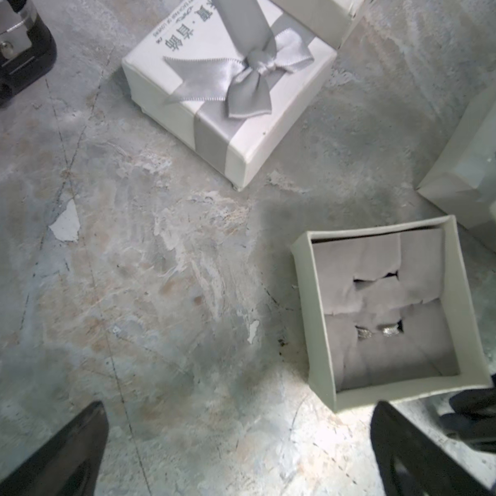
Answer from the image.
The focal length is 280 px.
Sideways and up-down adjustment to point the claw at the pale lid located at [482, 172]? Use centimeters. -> right by 12.7, up by 5.8
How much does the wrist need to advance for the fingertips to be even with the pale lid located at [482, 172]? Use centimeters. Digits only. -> 8.4
